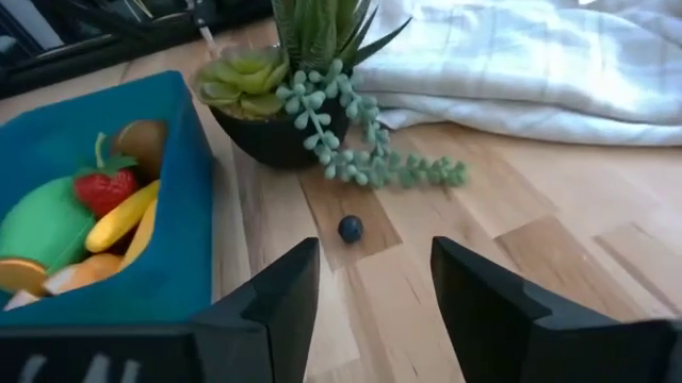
spatial distance the green pepper at (x=41, y=228) to pixel (x=469, y=84)	27.9 cm.
the red strawberry at (x=104, y=189) range from camera	20.0 cm.
the yellow banana at (x=123, y=217) depth	19.4 cm.
closer to camera (the green pepper at (x=41, y=228) vs the brown kiwi at (x=142, y=139))	The green pepper.
sensor-to-pixel (x=215, y=125) distance	32.5 cm.
camera depth of pixel (x=303, y=93)	20.5 cm.
